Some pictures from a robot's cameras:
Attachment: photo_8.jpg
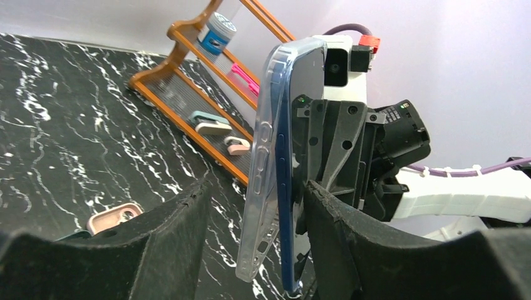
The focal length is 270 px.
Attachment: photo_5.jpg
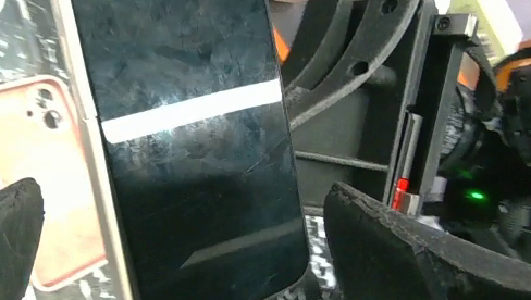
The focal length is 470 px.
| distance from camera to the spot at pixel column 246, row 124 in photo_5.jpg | 159 mm |
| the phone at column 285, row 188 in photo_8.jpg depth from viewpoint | 135 mm |
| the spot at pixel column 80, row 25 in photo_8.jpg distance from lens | 575 mm |
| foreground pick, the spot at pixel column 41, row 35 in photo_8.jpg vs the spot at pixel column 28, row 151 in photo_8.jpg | the spot at pixel column 28, row 151 in photo_8.jpg |
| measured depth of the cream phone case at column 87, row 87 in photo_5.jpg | 126 mm |
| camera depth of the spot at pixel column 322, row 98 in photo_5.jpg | 192 mm |
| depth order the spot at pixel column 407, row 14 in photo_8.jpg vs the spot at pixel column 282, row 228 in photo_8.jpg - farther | the spot at pixel column 407, row 14 in photo_8.jpg |
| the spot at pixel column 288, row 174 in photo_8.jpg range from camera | 132 mm |
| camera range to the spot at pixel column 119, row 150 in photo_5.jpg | 133 mm |
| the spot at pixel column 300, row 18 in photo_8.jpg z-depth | 767 mm |
